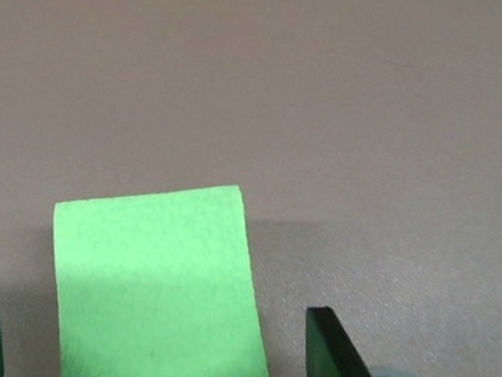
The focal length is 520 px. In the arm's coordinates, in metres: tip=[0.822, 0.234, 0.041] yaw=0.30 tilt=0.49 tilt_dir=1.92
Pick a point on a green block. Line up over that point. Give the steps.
Green block: at (156, 304)
Spot straight below the gripper: (154, 317)
Offset right in the image: about 0.001 m
Offset up in the image: about 0.004 m
Image right, in the arm's axes = (cos(yaw), sin(yaw)) = (cos(0.30), sin(0.30)) = (0.955, 0.296)
Image up, in the arm's axes = (-sin(yaw), cos(yaw)) = (-0.296, 0.955)
Move = offset right * image right + offset up * image up = 0.001 * (0.955, 0.296) + 0.004 * (-0.296, 0.955) = (0.000, 0.004) m
New position = tip + move = (0.822, 0.234) + (0.000, 0.004) = (0.822, 0.238) m
Length of the move = sqrt(0.000^2 + 0.004^2) = 0.004 m
Lined up before the move (within 0.02 m)? 0.004 < 0.02, so yes
